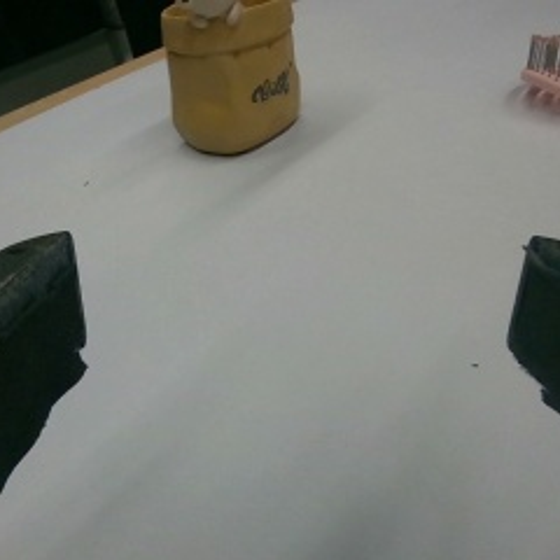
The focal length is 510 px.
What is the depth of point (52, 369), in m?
0.086
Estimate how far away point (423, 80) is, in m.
0.360
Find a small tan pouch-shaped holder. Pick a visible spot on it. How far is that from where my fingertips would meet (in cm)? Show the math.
Where the fingertips would meet: pixel (306, 289), depth ≈ 11.2 cm
Small tan pouch-shaped holder: pixel (232, 61), depth ≈ 27.7 cm
Forward = object depth − fingertip depth = 27.7 − 11.2 = 16.5 cm
Right of the fingertips ≈ -2.6 cm
Down from the fingertips ≈ -12.2 cm
Straight-line distance = √(forward² + right² + down²) = √(16.5² + (-2.6)² + (-12.2)²) = 20.7 cm
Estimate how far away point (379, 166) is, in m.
0.280
